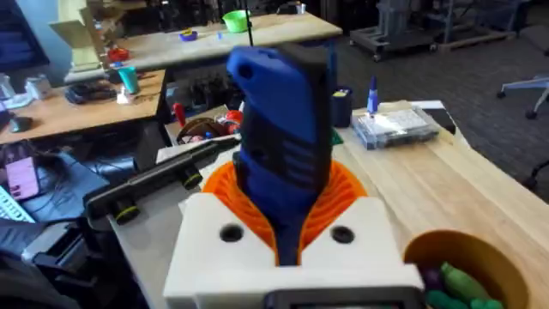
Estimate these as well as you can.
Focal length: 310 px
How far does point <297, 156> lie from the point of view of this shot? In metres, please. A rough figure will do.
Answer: 0.11 metres
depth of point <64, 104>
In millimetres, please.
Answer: 1625 millimetres
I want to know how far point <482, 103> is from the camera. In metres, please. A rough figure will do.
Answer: 2.41 metres
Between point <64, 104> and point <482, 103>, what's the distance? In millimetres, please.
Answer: 2791 millimetres
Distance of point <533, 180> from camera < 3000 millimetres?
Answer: yes
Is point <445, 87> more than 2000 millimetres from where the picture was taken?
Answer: yes
